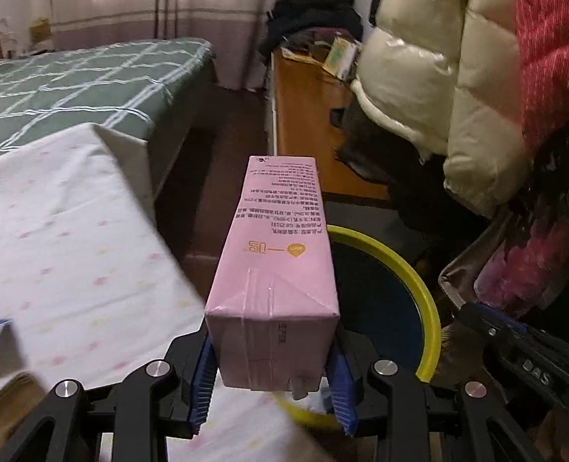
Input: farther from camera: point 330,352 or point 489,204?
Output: Point 489,204
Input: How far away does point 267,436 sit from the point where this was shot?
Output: 15.8 centimeters
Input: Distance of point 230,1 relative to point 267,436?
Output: 293.6 centimeters
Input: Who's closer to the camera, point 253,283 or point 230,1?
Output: Point 253,283
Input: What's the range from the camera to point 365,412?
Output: 6.2 centimeters
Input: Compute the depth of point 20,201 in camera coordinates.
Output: 25.1 centimeters
